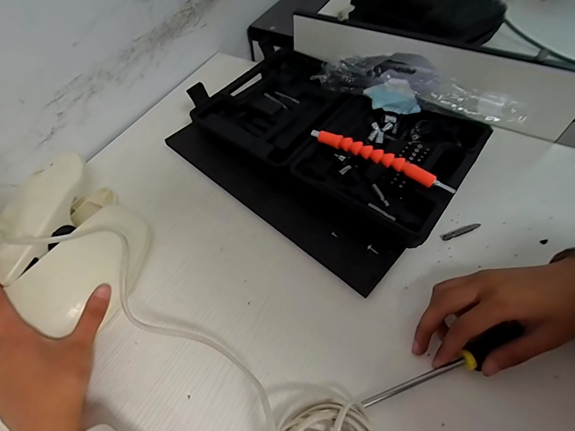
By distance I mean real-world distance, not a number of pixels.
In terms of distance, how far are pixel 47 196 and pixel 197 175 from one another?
0.531 feet

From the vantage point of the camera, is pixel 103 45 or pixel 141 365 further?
pixel 103 45

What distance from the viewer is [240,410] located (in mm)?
272

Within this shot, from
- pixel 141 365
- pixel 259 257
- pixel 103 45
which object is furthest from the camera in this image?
pixel 103 45

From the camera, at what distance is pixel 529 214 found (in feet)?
1.212

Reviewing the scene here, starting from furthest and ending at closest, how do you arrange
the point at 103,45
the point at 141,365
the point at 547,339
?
the point at 103,45, the point at 141,365, the point at 547,339

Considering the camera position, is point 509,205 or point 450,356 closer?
point 450,356

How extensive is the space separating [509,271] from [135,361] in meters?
0.353

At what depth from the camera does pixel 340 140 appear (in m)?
0.374

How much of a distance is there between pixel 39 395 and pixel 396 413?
0.274 metres

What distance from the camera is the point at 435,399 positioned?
0.874ft

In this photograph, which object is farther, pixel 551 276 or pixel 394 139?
pixel 394 139

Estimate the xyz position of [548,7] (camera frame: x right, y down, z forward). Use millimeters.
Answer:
(531, -423, 655)

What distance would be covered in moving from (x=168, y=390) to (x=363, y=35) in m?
0.487

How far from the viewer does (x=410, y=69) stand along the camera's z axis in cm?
41.8

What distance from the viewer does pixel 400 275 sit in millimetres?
331

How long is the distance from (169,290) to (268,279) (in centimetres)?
10.3

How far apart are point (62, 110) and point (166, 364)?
329 millimetres

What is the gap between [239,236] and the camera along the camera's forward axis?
36.7 centimetres

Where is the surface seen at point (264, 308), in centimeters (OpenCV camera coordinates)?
(-2.4, 9.3, 32.3)

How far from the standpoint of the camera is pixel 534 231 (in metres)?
0.358

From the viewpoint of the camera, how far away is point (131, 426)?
10.47 inches

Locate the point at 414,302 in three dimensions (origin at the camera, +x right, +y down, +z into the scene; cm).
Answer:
(12.8, 8.7, 32.3)
